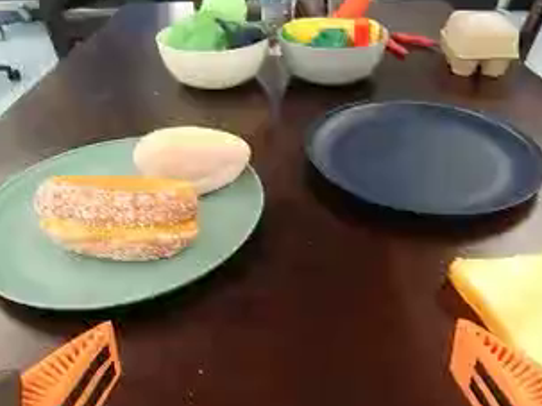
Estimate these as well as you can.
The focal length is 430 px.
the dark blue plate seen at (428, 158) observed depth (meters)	0.475
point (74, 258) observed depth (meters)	0.357
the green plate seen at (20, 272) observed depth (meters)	0.340
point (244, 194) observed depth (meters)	0.415
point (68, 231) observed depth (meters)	0.338
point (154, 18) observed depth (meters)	1.009
